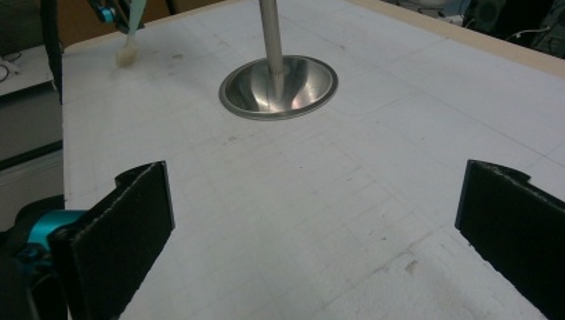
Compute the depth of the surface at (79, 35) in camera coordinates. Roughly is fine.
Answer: Depth: 141 centimeters.
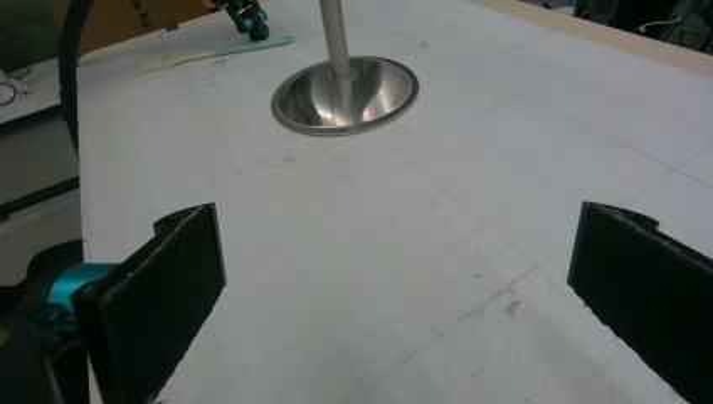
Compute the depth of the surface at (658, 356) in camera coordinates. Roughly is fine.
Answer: Depth: 7 centimeters.
